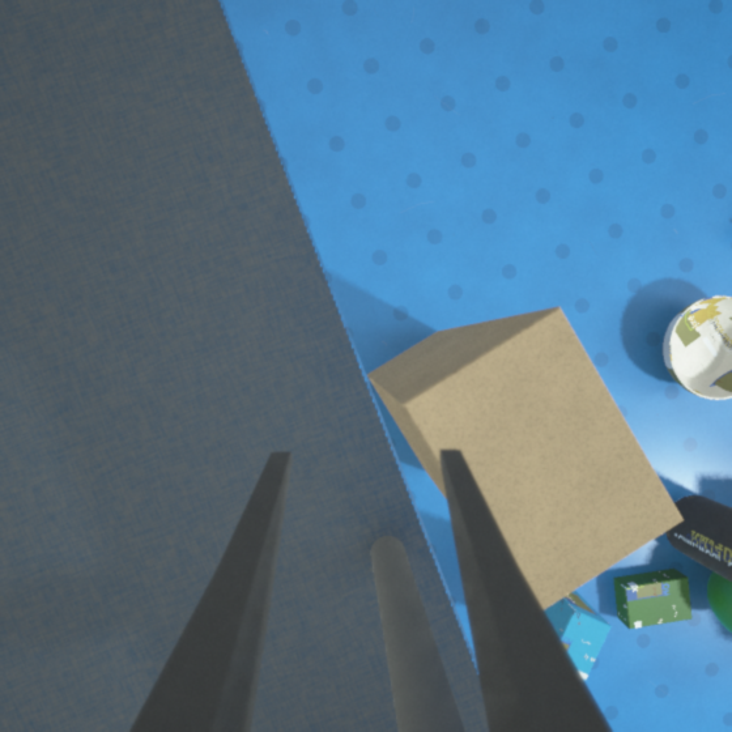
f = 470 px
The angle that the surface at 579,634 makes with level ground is 0 degrees.
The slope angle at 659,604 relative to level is 0 degrees.
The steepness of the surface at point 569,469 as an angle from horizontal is 0 degrees.
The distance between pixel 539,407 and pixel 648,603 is 34 centimetres.
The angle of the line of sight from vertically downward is 4 degrees.
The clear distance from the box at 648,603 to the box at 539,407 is 17 centimetres.
